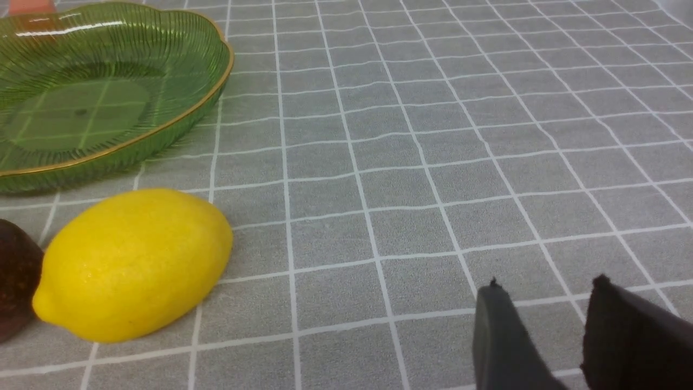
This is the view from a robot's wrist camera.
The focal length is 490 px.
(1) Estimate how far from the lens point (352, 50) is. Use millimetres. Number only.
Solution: 469
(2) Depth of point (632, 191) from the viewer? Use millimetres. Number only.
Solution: 319
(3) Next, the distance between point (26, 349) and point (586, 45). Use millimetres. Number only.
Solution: 500
